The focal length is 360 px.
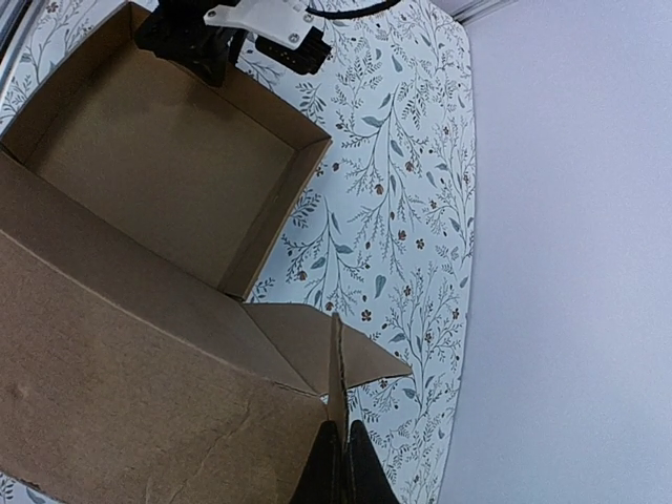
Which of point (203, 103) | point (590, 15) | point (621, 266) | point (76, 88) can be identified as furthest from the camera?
point (590, 15)

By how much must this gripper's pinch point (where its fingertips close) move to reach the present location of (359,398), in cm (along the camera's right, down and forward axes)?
(2.9, 14.9, 36.7)

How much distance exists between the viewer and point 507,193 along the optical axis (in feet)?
1.851

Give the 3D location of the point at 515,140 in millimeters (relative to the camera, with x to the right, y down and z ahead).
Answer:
(312, -193, 558)

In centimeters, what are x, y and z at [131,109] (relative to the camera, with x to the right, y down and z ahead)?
(-20.0, -13.6, 29.0)

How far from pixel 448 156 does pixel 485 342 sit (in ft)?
1.058

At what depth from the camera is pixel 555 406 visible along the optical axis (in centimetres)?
43.1

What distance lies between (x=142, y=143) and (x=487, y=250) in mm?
541

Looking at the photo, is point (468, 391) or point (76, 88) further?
point (468, 391)

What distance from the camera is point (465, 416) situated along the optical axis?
56.1 cm

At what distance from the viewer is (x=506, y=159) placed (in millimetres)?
571

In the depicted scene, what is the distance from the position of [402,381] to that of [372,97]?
0.421 meters

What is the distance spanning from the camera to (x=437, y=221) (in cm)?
55.4

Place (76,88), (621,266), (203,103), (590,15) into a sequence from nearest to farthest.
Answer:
1. (76,88)
2. (203,103)
3. (621,266)
4. (590,15)

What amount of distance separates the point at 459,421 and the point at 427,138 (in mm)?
495

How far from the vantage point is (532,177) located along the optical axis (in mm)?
525

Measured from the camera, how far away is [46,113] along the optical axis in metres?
0.225

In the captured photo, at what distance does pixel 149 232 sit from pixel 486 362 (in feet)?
1.754

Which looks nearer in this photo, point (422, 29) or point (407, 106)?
point (407, 106)

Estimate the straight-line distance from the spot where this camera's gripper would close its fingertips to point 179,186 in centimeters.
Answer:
29.6

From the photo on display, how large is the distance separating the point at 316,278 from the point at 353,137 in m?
0.195

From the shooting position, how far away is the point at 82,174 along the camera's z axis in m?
0.267

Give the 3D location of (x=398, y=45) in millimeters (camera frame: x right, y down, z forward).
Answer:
(101, -341, 526)

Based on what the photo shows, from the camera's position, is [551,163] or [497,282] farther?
[497,282]

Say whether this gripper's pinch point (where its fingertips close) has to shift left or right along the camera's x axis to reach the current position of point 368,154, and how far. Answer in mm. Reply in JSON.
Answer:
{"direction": "right", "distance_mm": 40}

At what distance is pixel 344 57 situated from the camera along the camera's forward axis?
1.518ft

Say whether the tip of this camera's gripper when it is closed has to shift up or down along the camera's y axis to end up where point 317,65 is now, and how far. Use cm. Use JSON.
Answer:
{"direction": "up", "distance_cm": 18.9}
